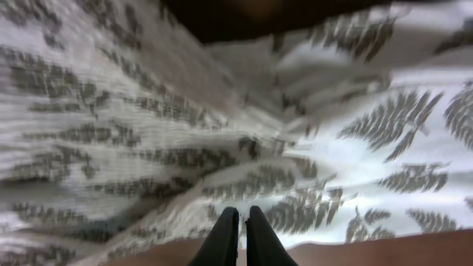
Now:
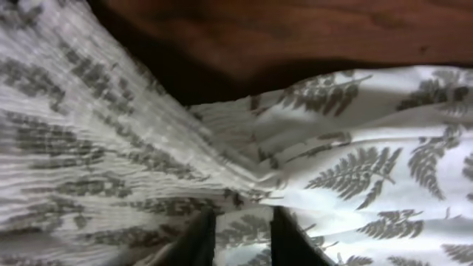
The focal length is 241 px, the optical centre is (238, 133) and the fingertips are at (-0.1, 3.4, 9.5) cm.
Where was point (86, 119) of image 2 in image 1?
[87, 54]
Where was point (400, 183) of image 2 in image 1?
[433, 135]
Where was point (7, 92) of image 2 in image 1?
out of view
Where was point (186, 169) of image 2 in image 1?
[200, 117]
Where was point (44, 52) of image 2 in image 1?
out of view
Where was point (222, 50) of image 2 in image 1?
out of view
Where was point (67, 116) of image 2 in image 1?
[66, 51]
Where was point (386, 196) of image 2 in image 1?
[417, 148]
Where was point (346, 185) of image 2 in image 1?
[377, 136]
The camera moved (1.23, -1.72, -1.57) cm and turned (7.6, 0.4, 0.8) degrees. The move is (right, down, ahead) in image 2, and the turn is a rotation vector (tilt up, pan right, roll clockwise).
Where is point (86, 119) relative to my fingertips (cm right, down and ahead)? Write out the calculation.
In image 1: (87, 54)
Lens distortion: small
Corrected for the turn = (87, 54) rotated by (-7.6, -0.4, -0.8) degrees = (89, 90)
Disparity in y = 90 − 119 = -29 px
Pixels from centre = 90 − 133 = -43 px
Depth = (focal length × move down − pixels from centre × move ahead) / disparity = (241 × (-1.72) − (-43) × (-1.57)) / (-29) = (-414.52 − 67.51) / (-29) = -482.03 / (-29) = 16.6 cm
Right of the camera = (x − centre x) × depth / focal length = (86 − 238) × 16.6 / 241 = -10.5 cm
Down from the camera = (y − centre y) × depth / focal length = (119 − 133) × 16.6 / 241 = -1.0 cm
From the fingertips = (right, down, depth) − fingertips = (-10.5, -1.0, 16.6) − (-0.1, 3.4, 9.5) = (-10.4, -4.4, 7.1) cm
If I closed now, would that point be between the fingertips? no
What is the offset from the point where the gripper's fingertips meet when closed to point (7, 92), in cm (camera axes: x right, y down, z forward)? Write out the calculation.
In image 1: out of view, so can't triangulate
Depth ≈ 15.5 cm
Right of the camera ≈ -15.1 cm
Down from the camera ≈ -2.7 cm
From the fingertips = (right, down, depth) − fingertips = (-15.1, -2.7, 15.5) − (-0.1, 3.4, 9.5) = (-15.0, -6.1, 6.0) cm
If I closed now, would that point be between the fingertips? no
